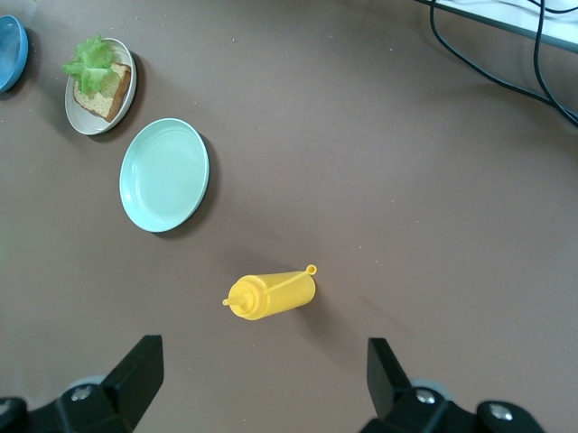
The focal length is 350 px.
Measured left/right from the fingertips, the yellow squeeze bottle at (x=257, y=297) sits 2.1 cm to the left.
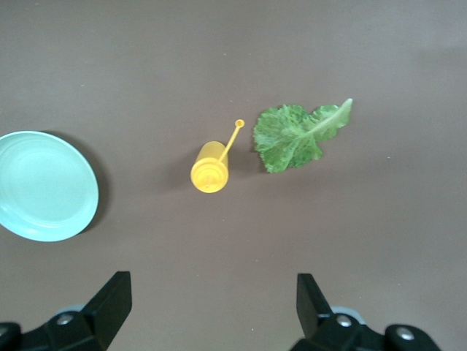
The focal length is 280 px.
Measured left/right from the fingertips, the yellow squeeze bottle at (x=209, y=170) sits 1.9 cm to the left.
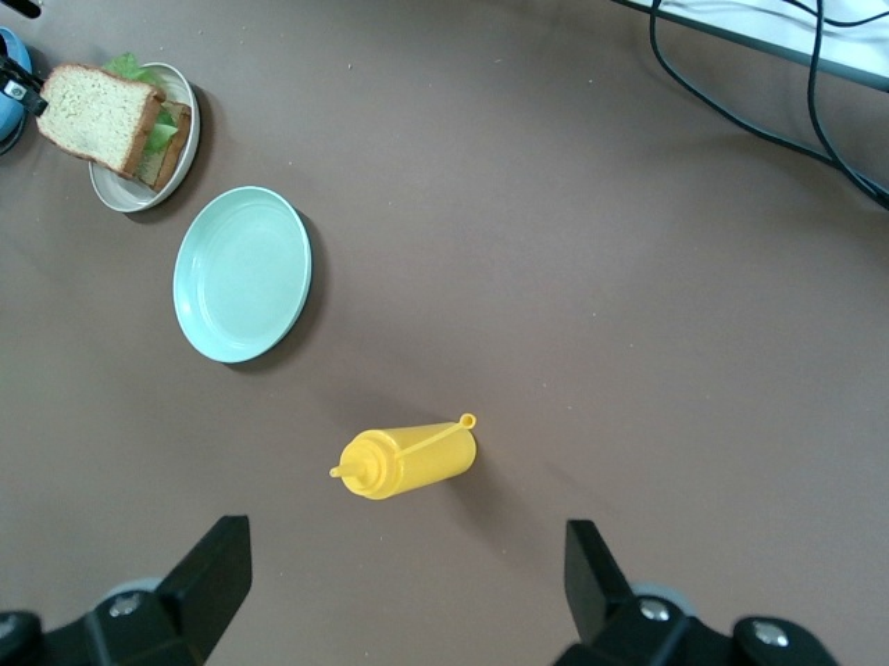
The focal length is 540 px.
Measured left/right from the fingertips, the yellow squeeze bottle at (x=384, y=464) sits 3.0 cm to the left.
